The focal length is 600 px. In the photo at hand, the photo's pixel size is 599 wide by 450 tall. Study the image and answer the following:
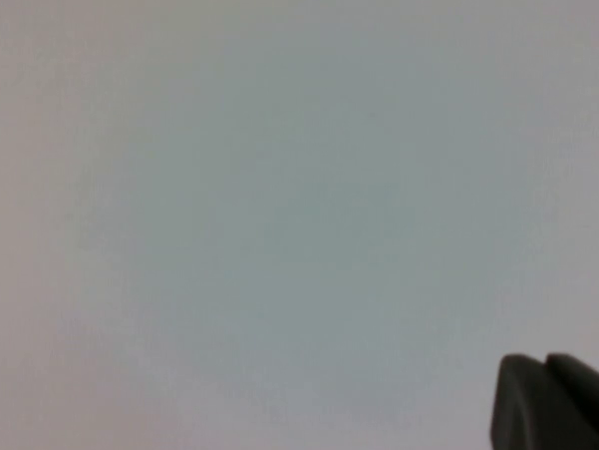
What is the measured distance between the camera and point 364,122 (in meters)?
0.357

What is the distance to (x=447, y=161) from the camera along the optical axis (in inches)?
13.89

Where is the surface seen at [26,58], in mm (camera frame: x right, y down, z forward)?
(-169, -103, 381)

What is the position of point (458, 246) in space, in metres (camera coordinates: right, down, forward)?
(0.094, 0.013, 0.357)

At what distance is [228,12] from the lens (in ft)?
1.197

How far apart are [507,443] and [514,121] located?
0.273m

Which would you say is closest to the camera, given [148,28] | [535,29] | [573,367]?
[573,367]

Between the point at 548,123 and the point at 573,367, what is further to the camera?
the point at 548,123

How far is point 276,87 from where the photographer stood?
365mm

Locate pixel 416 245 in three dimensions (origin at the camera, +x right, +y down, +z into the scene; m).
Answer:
(0.070, 0.013, 0.360)

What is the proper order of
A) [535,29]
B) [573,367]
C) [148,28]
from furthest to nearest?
[148,28] → [535,29] → [573,367]

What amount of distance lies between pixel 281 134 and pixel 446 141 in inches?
3.83

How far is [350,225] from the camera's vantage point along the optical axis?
0.365 meters

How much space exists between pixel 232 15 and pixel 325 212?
0.424ft

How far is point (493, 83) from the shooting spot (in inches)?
13.62

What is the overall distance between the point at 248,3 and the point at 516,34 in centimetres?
15.5

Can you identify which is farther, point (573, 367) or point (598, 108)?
point (598, 108)

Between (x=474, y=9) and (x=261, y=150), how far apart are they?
14.6cm

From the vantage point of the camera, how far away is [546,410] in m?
0.091

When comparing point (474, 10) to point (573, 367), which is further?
point (474, 10)

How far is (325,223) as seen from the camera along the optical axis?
368mm

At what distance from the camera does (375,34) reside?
353 mm

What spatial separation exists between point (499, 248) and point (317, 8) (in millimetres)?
177
